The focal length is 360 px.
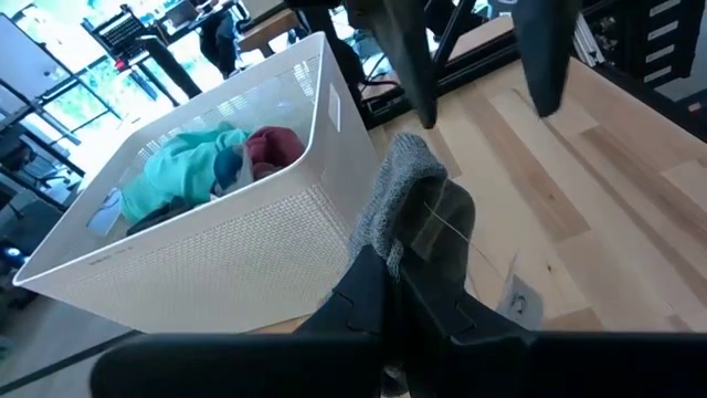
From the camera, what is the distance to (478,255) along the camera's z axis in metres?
0.401

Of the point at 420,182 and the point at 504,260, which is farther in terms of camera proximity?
the point at 504,260

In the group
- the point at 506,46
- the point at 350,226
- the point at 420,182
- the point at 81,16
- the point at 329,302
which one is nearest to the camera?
the point at 329,302

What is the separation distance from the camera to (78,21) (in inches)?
156.42

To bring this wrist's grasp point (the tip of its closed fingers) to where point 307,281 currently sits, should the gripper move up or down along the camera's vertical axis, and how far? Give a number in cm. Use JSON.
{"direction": "down", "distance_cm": 6.5}

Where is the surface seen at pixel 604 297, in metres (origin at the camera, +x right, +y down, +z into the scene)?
(0.221, 0.085, 0.315)

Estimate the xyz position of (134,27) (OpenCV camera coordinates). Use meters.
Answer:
(-2.425, -1.910, 3.858)

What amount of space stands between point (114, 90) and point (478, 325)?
17.554 feet

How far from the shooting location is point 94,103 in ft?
14.207

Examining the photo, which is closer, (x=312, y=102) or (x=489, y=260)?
(x=489, y=260)

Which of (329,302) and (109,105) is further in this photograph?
(109,105)

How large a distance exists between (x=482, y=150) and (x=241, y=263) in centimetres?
35.9

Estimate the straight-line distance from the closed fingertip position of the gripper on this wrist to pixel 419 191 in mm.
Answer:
25

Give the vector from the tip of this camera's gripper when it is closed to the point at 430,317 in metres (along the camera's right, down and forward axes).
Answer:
(0.004, 0.002, -0.043)

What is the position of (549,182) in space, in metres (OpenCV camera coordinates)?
(0.228, -0.023, 0.421)

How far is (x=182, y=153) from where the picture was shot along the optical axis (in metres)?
0.481

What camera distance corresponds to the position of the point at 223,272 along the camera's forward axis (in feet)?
1.147

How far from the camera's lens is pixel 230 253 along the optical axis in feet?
1.082

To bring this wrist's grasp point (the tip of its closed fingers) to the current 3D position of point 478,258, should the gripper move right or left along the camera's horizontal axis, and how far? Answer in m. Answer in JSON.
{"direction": "right", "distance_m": 0.126}

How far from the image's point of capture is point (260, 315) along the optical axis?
1.378 feet

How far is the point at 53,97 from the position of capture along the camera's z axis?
4.176 m

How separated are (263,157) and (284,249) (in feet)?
0.424

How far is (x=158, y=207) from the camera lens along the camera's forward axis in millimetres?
476

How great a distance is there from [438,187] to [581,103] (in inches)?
18.72

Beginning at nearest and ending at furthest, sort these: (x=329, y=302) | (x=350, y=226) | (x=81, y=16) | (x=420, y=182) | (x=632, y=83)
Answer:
(x=329, y=302), (x=420, y=182), (x=350, y=226), (x=632, y=83), (x=81, y=16)

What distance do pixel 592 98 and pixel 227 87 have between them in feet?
1.672

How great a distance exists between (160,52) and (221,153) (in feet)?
10.586
